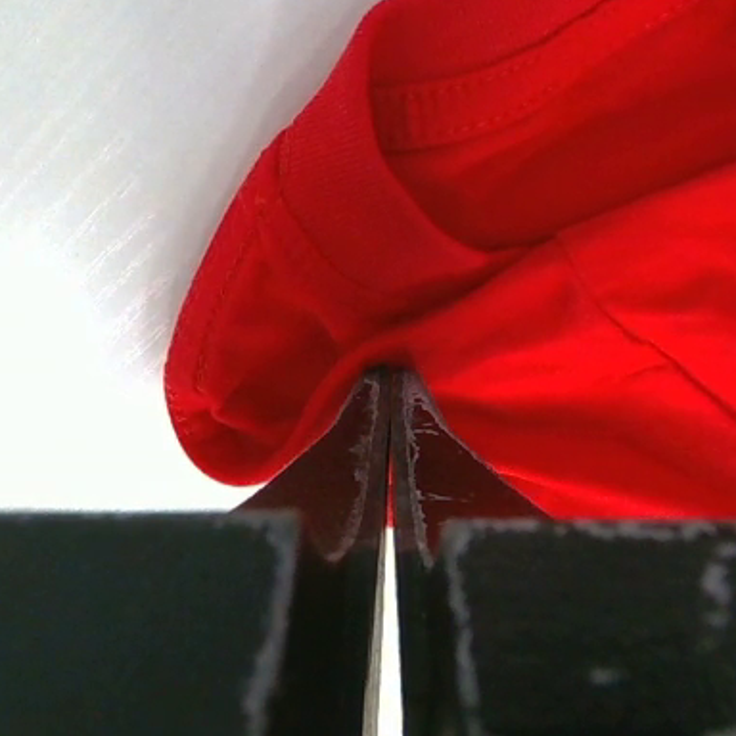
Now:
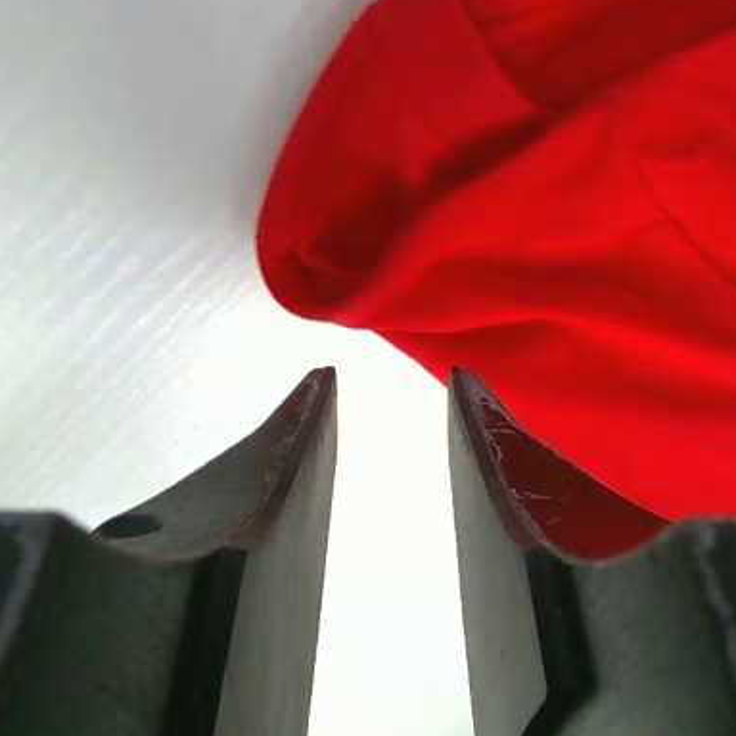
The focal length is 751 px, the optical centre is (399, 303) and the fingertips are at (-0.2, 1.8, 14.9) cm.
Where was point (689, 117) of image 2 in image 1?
[686, 261]
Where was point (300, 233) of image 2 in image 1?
[211, 390]
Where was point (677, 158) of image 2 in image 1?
[671, 304]
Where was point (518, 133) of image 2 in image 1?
[460, 284]
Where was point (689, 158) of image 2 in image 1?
[687, 304]
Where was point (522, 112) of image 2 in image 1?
[460, 263]
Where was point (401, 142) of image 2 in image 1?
[317, 296]
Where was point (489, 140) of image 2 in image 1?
[425, 292]
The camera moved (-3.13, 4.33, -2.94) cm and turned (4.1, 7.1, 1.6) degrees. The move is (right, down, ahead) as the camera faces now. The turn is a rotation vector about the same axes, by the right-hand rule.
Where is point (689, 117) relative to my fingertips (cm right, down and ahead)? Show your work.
In image 1: (686, 261)
Lens distortion: small
Corrected for the turn = (686, 261) rotated by (-4.1, -7.1, -1.6) degrees = (583, 309)
Disparity in y = 309 − 117 = 192 px
Pixels from centre = 309 − 303 = 6 px
Depth = (focal length × move down − pixels from centre × move ahead) ÷ disparity = (751 × 4.33 − 6 × (-2.94)) ÷ 192 = (3251.83 − (-17.64)) ÷ 192 = 3269.47 ÷ 192 = 17.0 cm
Right of the camera = (x − centre x) × depth ÷ focal length = (689 − 399) × 17.0 ÷ 751 = 6.6 cm
Down from the camera = (y − centre y) × depth ÷ focal length = (117 − 303) × 17.0 ÷ 751 = -4.2 cm
From the fingertips = (right, down, depth) − fingertips = (6.6, -4.2, 17.0) − (-0.2, 1.8, 14.9) = (6.8, -6.0, 2.1) cm
Between the fingers? no
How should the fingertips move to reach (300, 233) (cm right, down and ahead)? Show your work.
In image 1: (211, 390)
Lens distortion: small
Corrected for the turn = (211, 390) rotated by (-4.1, -7.1, -1.6) degrees = (109, 457)
Disparity in y = 457 − 233 = 224 px
Pixels from centre = 457 − 303 = 154 px
Depth = (focal length × move down − pixels from centre × move ahead) ÷ disparity = (751 × 4.33 − 154 × (-2.94)) ÷ 224 = (3251.83 − (-452.76)) ÷ 224 = 3704.59 ÷ 224 = 16.5 cm
Right of the camera = (x − centre x) × depth ÷ focal length = (300 − 399) × 16.5 ÷ 751 = -2.2 cm
Down from the camera = (y − centre y) × depth ÷ focal length = (233 − 303) × 16.5 ÷ 751 = -1.5 cm
From the fingertips = (right, down, depth) − fingertips = (-2.2, -1.5, 16.5) − (-0.2, 1.8, 14.9) = (-2.0, -3.3, 1.6) cm
Between the fingers? no
